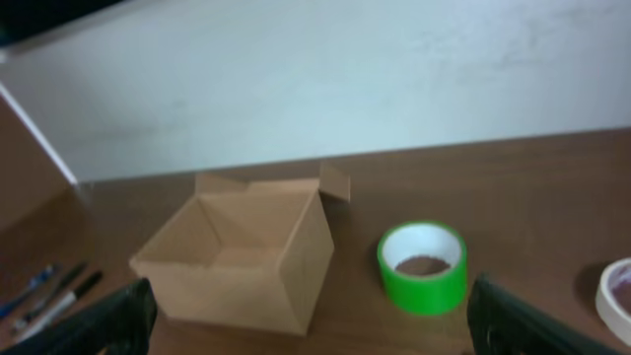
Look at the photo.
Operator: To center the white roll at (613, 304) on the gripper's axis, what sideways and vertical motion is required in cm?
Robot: right by 24.7cm and down by 13.3cm
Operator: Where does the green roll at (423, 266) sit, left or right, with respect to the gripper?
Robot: right
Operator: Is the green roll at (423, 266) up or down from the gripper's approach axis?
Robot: down
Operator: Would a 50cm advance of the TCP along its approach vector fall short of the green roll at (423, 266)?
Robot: no
